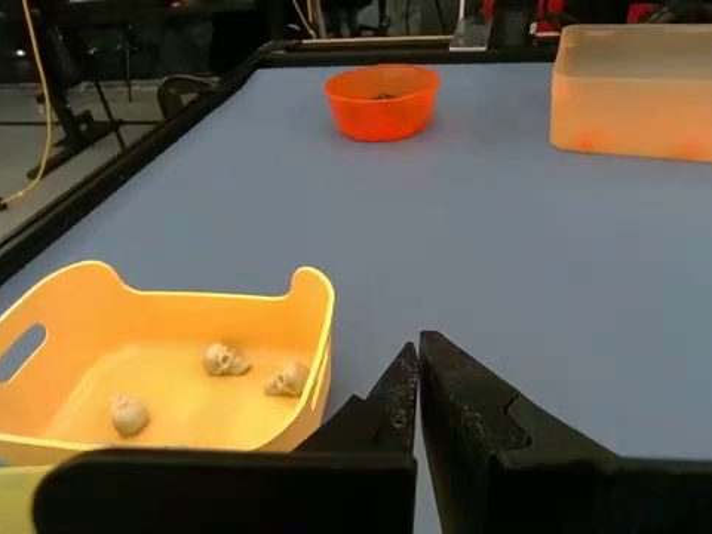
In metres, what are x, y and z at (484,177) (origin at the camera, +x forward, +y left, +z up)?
(0.406, -0.109, 0.076)

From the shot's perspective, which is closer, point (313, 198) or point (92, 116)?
point (313, 198)

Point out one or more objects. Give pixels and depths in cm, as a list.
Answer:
- yellow-orange tray [103,321]: 26.5 cm

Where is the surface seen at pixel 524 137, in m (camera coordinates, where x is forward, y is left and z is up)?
(0.460, -0.162, 0.125)

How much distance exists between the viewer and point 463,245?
334 mm

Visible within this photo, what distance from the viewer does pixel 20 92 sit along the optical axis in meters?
3.66

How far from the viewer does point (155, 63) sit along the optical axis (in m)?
3.38

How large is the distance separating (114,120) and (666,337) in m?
3.26

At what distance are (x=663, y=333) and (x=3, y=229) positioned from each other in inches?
100.53

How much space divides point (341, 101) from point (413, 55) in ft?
0.87

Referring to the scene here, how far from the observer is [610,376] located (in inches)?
9.39

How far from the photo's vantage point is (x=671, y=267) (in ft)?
0.97

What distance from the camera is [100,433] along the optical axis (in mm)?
235

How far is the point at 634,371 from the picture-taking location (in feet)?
0.78

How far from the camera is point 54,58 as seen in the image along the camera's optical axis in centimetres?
240.1

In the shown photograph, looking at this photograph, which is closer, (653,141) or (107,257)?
(107,257)

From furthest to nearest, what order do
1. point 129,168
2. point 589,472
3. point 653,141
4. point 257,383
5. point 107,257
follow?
point 129,168, point 653,141, point 107,257, point 257,383, point 589,472

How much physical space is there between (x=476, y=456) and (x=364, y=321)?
0.22 metres
